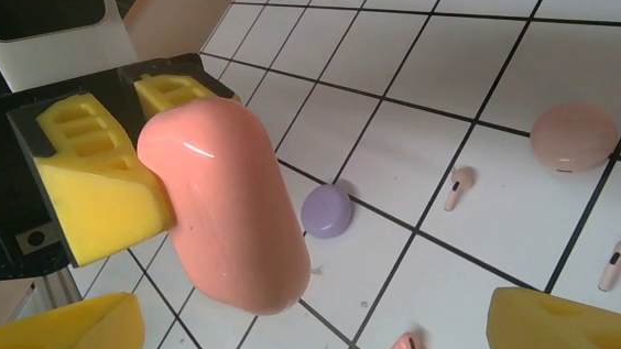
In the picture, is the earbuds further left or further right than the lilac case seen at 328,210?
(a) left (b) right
b

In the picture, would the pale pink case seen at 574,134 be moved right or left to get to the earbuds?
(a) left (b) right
a

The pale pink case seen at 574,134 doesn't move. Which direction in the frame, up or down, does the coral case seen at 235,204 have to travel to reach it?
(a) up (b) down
a

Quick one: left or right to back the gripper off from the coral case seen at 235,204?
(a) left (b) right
b

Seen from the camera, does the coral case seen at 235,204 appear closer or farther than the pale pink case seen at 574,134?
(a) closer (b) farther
a

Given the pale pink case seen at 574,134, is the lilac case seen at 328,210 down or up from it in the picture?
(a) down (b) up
a

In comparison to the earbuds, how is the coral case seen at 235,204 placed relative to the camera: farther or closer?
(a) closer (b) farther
a

